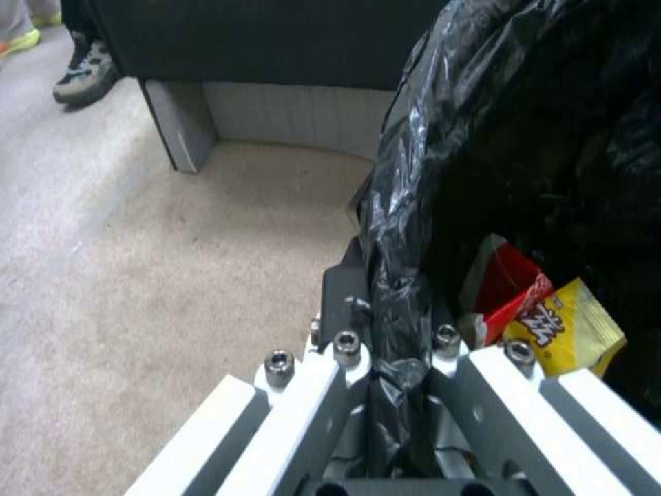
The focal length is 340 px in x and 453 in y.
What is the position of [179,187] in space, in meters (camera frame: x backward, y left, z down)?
(-0.811, 0.356, -0.115)

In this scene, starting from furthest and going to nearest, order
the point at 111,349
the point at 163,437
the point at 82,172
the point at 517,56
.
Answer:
the point at 82,172, the point at 111,349, the point at 163,437, the point at 517,56

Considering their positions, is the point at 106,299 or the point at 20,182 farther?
the point at 20,182

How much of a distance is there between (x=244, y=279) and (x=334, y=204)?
22.1cm

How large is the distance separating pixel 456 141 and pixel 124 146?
1.059 meters

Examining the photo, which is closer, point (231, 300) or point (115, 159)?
point (231, 300)

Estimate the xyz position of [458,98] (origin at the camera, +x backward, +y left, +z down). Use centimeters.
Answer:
(-10.3, -4.0, -3.5)

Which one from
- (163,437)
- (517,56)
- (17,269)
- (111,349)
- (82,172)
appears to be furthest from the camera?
(82,172)

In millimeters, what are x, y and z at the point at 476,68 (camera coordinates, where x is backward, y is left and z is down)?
(-103, -46, -42)

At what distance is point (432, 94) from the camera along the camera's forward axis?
10.6cm

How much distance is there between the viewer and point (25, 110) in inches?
45.56

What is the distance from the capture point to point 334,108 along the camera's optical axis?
2.451ft

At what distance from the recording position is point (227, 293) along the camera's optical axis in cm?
61.7

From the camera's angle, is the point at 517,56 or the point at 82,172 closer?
the point at 517,56

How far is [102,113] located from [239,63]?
75.1 cm

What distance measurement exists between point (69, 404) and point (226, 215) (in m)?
0.368

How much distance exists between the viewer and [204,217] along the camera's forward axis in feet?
2.434

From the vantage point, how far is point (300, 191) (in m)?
0.749

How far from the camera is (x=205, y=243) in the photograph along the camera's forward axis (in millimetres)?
695

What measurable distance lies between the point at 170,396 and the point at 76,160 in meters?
0.715

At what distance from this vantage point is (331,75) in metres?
0.554

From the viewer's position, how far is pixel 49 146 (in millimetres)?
997

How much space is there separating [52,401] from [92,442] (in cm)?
10.9
